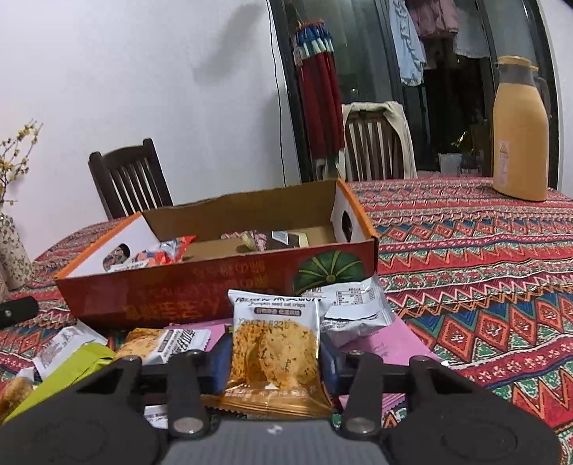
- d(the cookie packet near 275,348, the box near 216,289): 11.9 cm
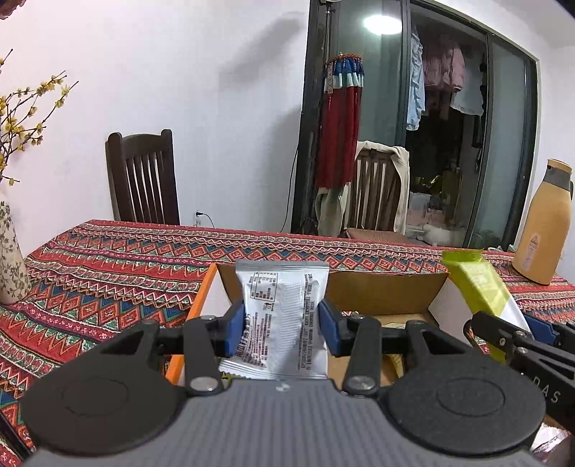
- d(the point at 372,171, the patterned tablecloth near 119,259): 141.5 cm
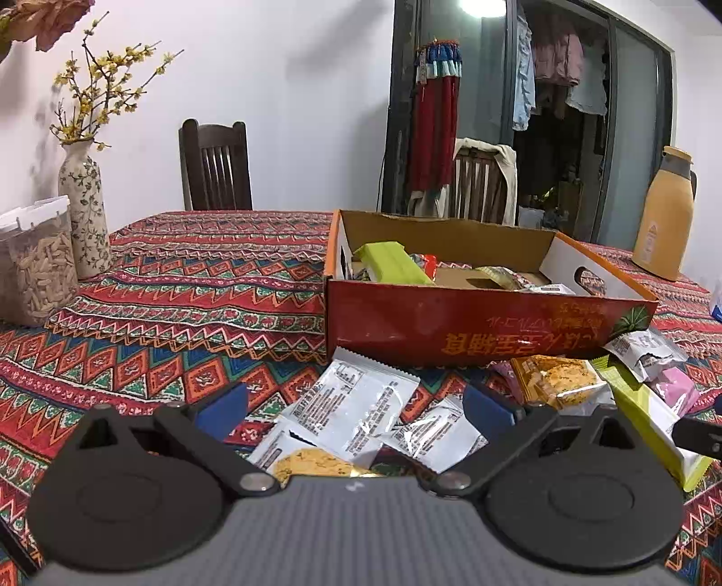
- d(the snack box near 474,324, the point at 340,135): 179.5 cm
